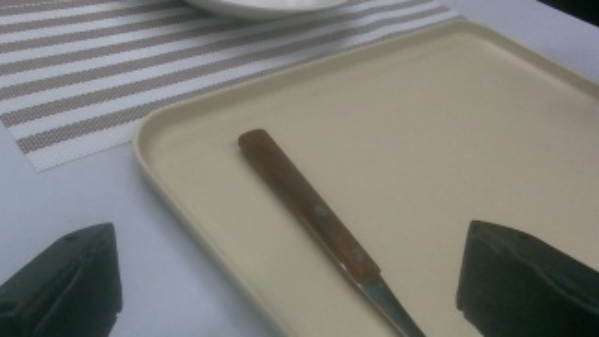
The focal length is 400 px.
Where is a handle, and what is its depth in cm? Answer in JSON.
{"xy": [265, 154], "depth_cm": 20.5}
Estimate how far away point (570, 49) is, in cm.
42.0
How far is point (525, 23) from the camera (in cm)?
44.6
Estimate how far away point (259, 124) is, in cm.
23.6
